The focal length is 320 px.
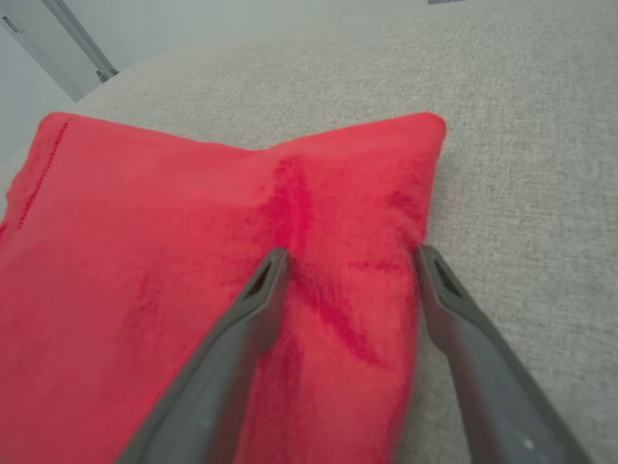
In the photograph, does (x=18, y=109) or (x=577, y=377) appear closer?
(x=577, y=377)

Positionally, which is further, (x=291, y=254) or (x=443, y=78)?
(x=443, y=78)

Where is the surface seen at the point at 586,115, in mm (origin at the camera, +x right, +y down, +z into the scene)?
(116, -49, 119)

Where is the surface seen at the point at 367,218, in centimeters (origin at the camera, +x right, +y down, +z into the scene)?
(1.9, -0.4, 10.0)

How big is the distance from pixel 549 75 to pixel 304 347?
16.8 centimetres

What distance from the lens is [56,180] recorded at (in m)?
0.163

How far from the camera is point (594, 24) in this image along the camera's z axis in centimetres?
15.7

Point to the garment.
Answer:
(153, 245)

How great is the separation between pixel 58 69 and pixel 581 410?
1.050 meters

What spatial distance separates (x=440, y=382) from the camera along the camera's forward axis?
0.286 ft

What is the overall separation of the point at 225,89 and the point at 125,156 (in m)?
0.128

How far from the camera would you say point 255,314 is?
81 mm

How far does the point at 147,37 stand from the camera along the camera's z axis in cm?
88.4

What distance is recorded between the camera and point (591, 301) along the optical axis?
0.270 feet

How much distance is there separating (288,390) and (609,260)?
0.103 meters

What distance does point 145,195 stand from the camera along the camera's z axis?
13.7 cm

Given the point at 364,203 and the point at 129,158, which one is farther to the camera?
the point at 129,158

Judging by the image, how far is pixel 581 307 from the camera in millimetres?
83
